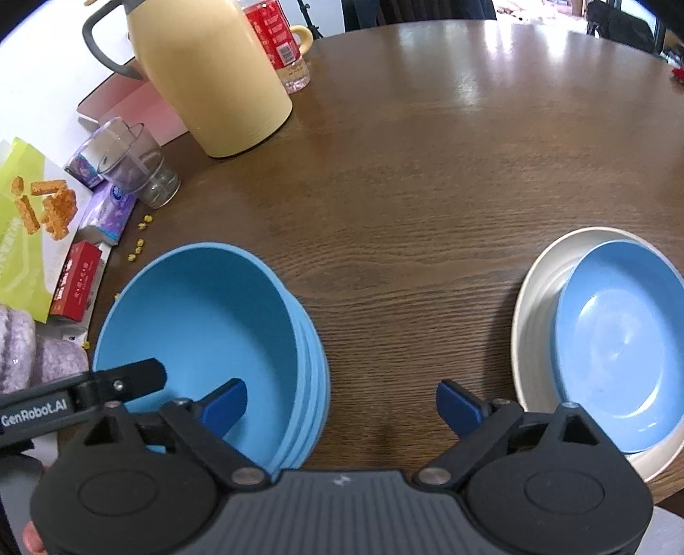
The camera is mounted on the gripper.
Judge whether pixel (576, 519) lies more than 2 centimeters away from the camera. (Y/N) Y
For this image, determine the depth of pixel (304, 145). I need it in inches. 13.2 inches
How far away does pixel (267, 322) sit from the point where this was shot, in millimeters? 186 millimeters
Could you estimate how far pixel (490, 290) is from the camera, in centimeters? 22.9 centimeters
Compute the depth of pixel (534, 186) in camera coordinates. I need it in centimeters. 24.7 centimeters
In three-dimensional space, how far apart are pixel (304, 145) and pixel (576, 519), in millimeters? 388 millimeters
